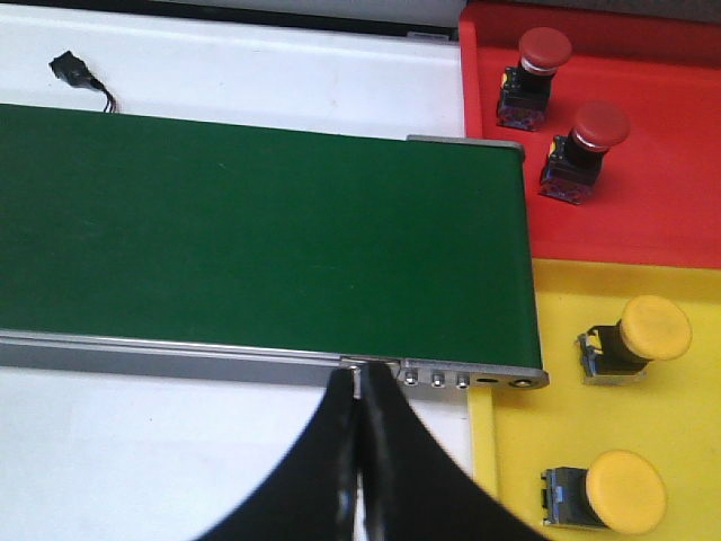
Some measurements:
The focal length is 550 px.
Which is farther from the spot the photo was taken from, the yellow button at [624, 487] or the red button at [544, 45]? The red button is farther.
